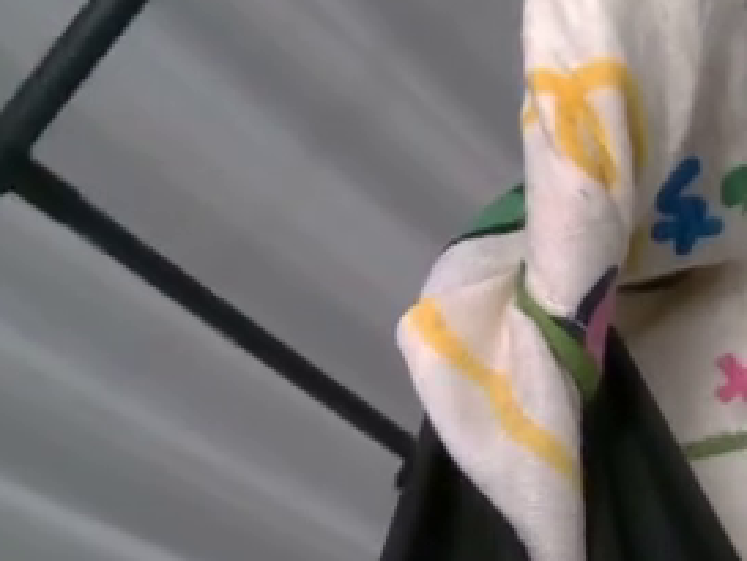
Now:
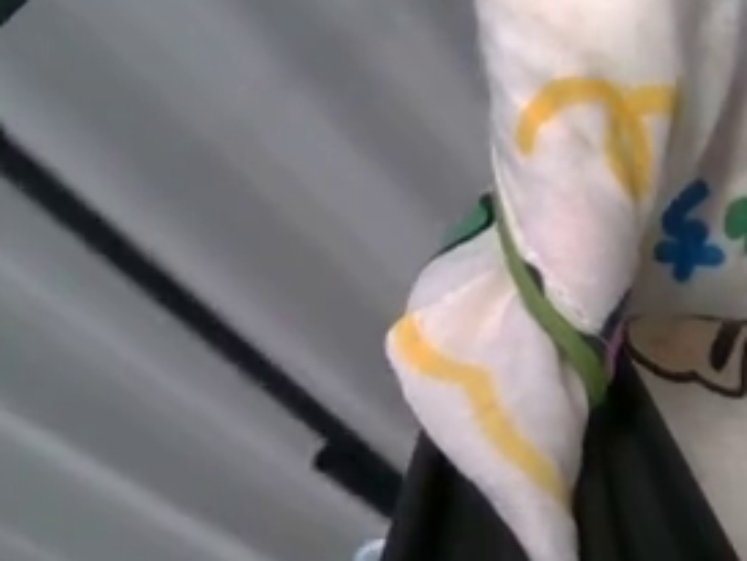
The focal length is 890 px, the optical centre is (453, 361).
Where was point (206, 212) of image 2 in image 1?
[245, 291]
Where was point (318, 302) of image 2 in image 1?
[362, 364]
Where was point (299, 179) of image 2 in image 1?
[329, 247]
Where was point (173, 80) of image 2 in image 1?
[201, 170]
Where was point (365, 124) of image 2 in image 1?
[384, 185]
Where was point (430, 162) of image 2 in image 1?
[451, 213]
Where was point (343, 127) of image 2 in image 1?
[364, 191]
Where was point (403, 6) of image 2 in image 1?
[405, 70]
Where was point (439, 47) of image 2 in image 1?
[443, 103]
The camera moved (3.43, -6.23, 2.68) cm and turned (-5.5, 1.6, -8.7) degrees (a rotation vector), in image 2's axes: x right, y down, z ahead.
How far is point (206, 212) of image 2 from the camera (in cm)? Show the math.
In image 1: (245, 291)
Lens distortion: small
Without the rotation = (245, 291) rotated by (5.5, -1.6, 8.7) degrees = (235, 170)
Parallax in y = 170 - 212 = -42 px
Pixels from centre = 170 - 361 = -191 px
Depth = (focal length * move down - pixels from centre * move ahead) / parallax = (890 * (-6.23) - (-191) * 2.68) / (-42) = (-5544.7 - (-511.88)) / (-42) = -5032.82 / (-42) = 119.8 cm
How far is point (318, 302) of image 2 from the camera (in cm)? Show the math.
In image 1: (362, 364)
Lens distortion: small
Without the rotation = (362, 364) rotated by (5.5, -1.6, 8.7) degrees = (343, 263)
Parallax in y = 263 - 302 = -39 px
Pixels from centre = 263 - 361 = -98 px
Depth = (focal length * move down - pixels from centre * move ahead) / parallax = (890 * (-6.23) - (-98) * 2.68) / (-39) = (-5544.7 - (-262.64)) / (-39) = -5282.06 / (-39) = 135.4 cm
